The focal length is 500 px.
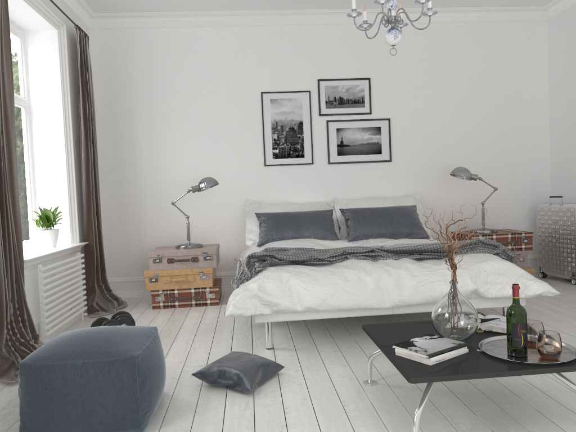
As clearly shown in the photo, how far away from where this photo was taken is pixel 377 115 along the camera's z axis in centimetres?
559

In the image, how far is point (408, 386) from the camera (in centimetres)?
264

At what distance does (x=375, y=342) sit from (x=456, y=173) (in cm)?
320

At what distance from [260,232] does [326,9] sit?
8.29ft

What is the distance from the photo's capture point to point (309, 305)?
3212mm

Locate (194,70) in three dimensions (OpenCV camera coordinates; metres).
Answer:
(-1.02, -1.58, 5.41)

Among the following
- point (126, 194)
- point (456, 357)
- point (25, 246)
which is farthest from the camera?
point (126, 194)

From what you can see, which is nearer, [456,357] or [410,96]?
[456,357]

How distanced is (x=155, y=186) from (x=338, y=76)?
2.35 meters

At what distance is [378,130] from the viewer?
559cm

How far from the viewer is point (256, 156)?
550cm

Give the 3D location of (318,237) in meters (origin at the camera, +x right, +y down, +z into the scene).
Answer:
(0.30, 0.21, 4.89)

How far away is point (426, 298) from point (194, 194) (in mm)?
3025

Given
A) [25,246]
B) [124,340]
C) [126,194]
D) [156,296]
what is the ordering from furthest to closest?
[126,194]
[156,296]
[25,246]
[124,340]

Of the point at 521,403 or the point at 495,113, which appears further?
the point at 495,113

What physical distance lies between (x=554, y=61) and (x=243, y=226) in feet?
13.0

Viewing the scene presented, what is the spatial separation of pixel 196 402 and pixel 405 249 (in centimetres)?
195

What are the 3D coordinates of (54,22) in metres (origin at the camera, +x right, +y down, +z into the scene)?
(-2.06, -1.71, 4.40)

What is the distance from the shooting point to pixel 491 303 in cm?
340

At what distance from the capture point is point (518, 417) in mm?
2230

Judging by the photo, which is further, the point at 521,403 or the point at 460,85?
the point at 460,85

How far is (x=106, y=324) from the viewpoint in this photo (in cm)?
366

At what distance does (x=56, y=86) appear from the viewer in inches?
177
